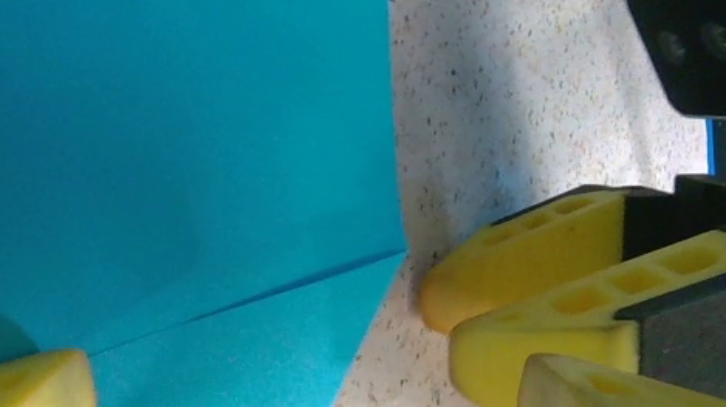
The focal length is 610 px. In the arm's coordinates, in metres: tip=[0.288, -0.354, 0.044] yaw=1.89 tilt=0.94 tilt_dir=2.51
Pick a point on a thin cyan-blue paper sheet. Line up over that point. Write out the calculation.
Thin cyan-blue paper sheet: pixel (101, 10)
Spot straight below the gripper: (181, 346)
Gap right in the image: about -0.017 m
Gap up in the image: about 0.060 m
Image right, in the arm's axes = (cos(yaw), sin(yaw)) = (cos(1.89), sin(1.89)) = (-0.314, 0.949)
Image up, in the arm's axes = (-sin(yaw), cos(yaw)) = (-0.949, -0.314)
Move = gap right * image right + gap up * image up = -0.017 * (-0.314, 0.949) + 0.060 * (-0.949, -0.314) = (-0.052, -0.035) m
Goal = tip + move = (0.288, -0.354) + (-0.052, -0.035) = (0.236, -0.389) m
Length of the move = sqrt((-0.052)^2 + (-0.035)^2) = 0.063 m
Lined up to begin with (within 0.02 m)? 0.063 >= 0.02, so no
